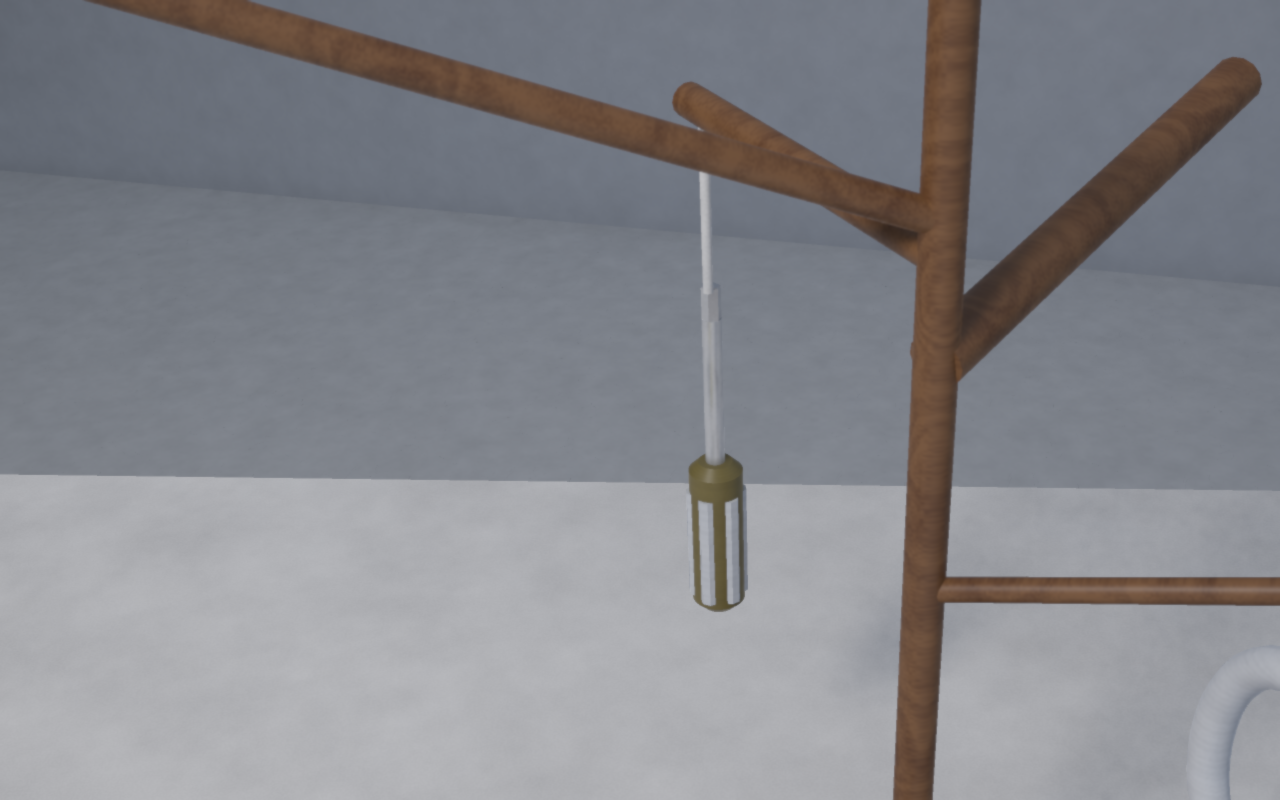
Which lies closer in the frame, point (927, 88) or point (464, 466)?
point (927, 88)

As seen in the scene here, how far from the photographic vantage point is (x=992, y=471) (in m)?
2.26

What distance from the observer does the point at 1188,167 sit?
9.121ft

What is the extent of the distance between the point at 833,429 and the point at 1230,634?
1.82m

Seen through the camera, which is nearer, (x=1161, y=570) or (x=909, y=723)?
(x=909, y=723)

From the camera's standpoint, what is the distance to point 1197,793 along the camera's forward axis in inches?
14.05

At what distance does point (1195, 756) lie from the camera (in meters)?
0.35

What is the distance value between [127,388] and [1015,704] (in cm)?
238.1

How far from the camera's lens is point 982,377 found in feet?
8.34

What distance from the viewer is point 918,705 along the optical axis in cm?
35.4

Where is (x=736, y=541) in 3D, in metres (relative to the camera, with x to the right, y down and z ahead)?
(0.029, 0.043, 0.436)

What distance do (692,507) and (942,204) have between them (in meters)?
0.16

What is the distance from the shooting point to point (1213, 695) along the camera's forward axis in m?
0.34

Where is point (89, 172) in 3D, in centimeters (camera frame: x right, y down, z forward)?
(-143.2, -59.2, 376.8)

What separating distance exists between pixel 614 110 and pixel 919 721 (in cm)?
17.3

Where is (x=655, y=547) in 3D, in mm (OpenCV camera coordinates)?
(7, 67, 658)

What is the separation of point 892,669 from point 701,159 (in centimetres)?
34.0

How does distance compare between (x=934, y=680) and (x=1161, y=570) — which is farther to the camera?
(x=1161, y=570)

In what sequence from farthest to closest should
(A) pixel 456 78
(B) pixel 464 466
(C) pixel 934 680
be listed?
(B) pixel 464 466, (C) pixel 934 680, (A) pixel 456 78

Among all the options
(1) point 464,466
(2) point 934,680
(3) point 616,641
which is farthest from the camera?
(1) point 464,466

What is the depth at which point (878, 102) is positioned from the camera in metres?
2.94

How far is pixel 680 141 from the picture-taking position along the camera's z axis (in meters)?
0.28

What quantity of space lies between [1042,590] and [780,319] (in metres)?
2.48
